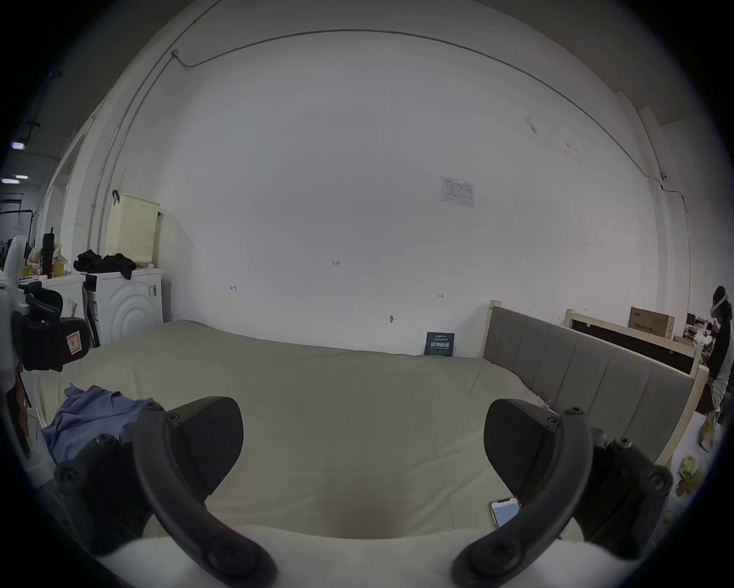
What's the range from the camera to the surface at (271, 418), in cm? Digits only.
51.0
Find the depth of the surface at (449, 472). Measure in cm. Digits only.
36.9
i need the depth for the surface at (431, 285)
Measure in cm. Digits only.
119.7
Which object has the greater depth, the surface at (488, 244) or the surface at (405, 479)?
surface at (488, 244)
